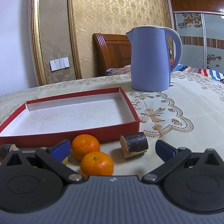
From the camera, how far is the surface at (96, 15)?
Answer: 110.6cm
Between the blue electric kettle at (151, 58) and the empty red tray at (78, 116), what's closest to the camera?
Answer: the empty red tray
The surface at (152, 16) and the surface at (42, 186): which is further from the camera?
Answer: the surface at (152, 16)
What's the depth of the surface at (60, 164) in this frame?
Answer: 6.8cm
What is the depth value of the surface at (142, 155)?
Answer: 18.2cm
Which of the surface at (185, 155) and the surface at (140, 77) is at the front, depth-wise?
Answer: the surface at (185, 155)
